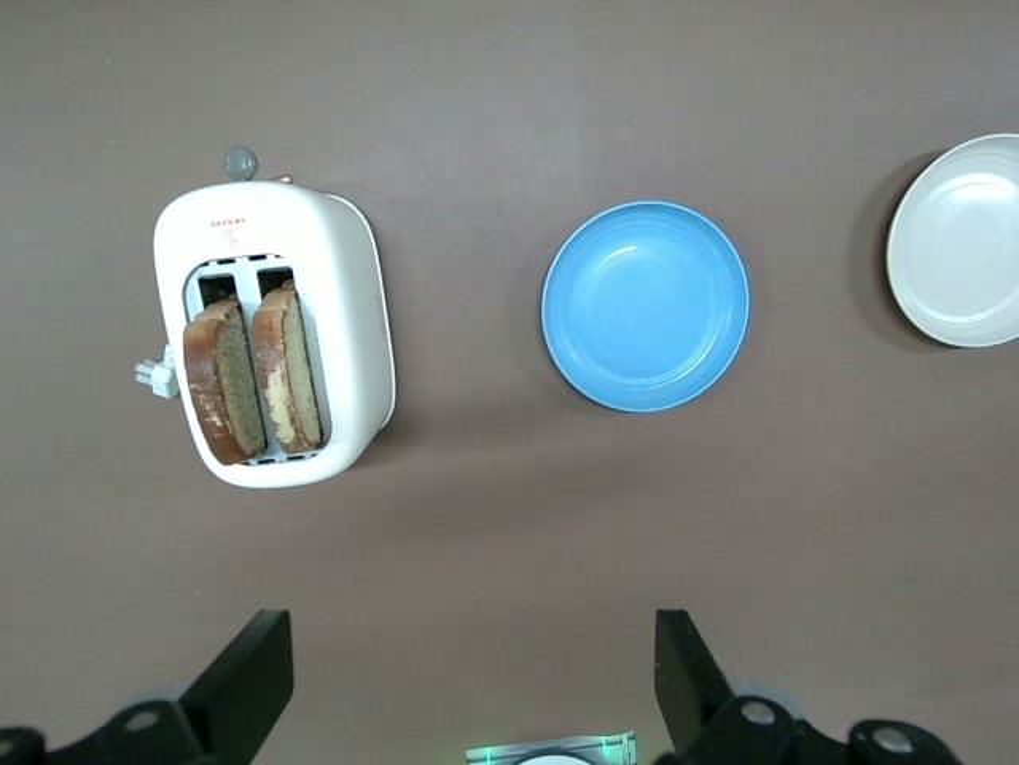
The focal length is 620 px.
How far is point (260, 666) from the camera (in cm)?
13.2
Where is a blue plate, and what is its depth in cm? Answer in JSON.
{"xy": [645, 302], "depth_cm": 60.0}
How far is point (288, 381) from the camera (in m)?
0.388
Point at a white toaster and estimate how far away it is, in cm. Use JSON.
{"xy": [239, 239], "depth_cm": 42.3}
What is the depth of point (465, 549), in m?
0.650
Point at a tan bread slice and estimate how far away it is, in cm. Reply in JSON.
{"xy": [217, 359], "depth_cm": 38.6}
